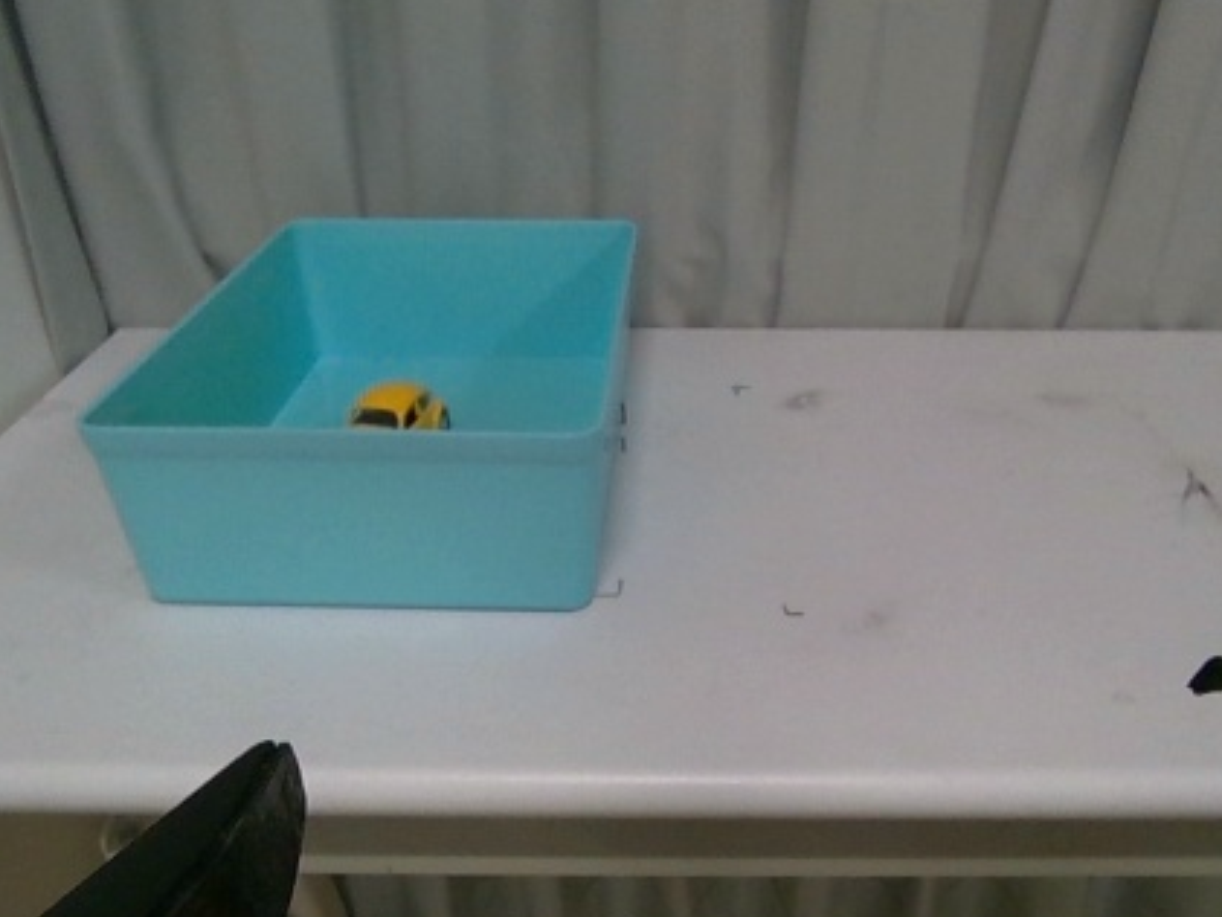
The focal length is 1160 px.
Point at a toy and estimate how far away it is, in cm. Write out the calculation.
Location: (399, 401)
Edge pixels: (355, 404), (445, 404)
Span in the image = 445 - 355 = 90 px
Physical span ≈ 5.1 cm
Distance from the camera = focal length * physical span / span in the image = 1160 * 5.1 / 90 = 65.7 cm
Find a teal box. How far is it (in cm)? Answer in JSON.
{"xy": [262, 396], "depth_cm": 70.6}
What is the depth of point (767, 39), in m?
0.69
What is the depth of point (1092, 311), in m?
0.77
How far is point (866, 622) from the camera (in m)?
0.55
